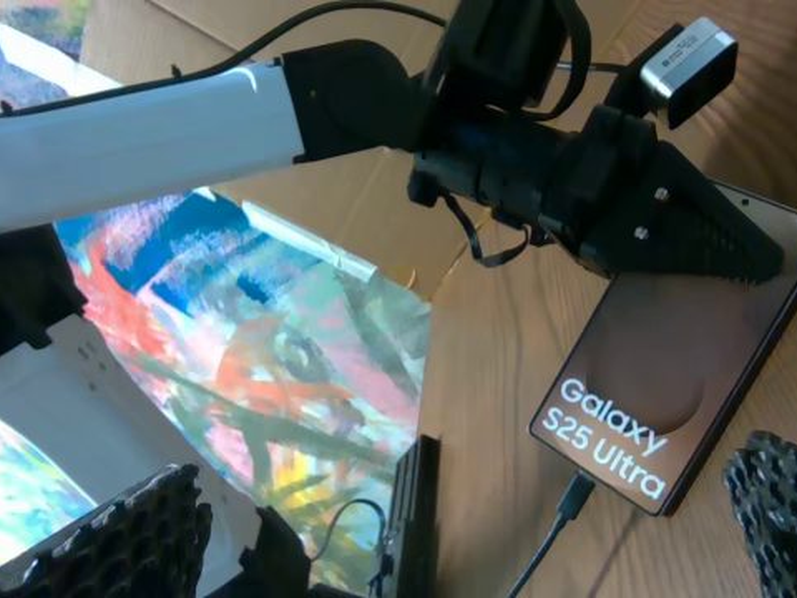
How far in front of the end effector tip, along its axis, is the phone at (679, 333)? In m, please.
0.156
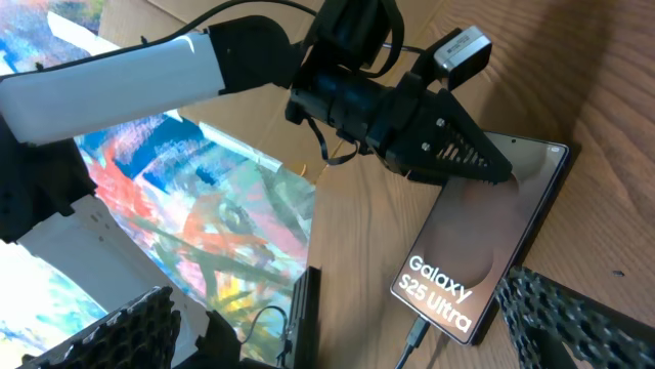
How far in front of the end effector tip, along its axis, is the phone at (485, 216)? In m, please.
0.168
